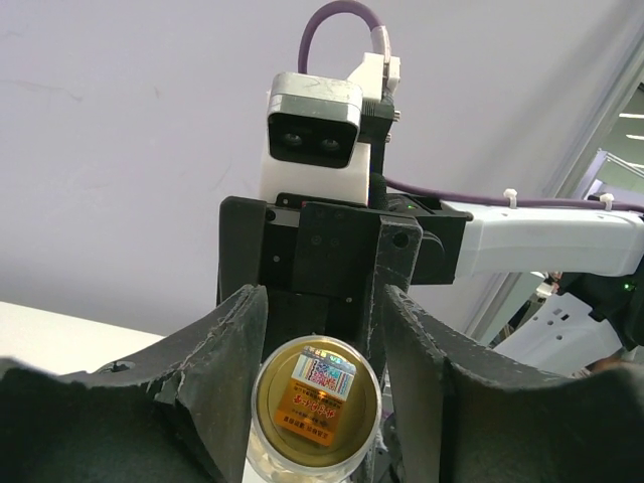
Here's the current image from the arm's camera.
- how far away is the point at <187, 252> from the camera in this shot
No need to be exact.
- 61 cm
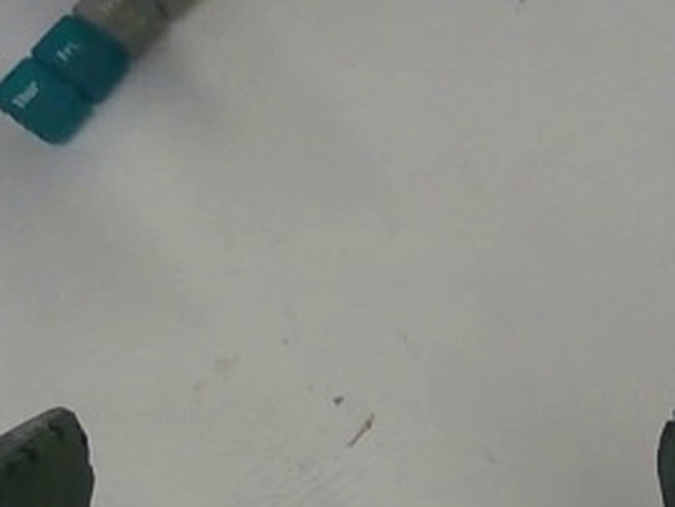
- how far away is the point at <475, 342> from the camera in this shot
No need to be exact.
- 39 cm
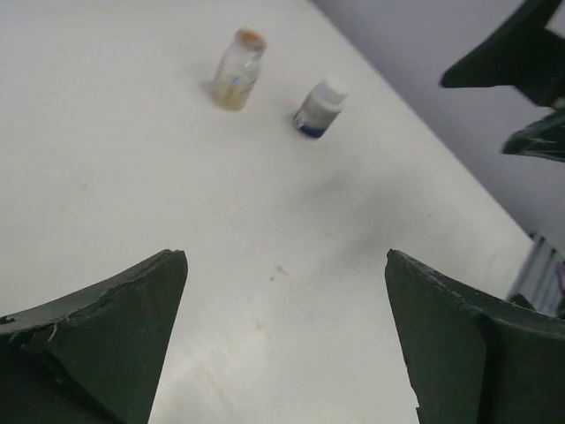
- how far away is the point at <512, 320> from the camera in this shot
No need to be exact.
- 8 cm
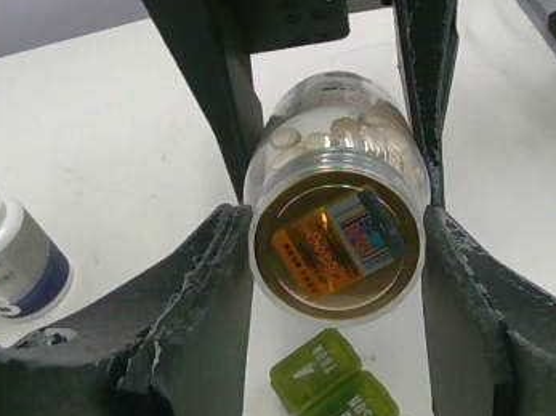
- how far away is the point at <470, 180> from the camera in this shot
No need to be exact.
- 39 cm
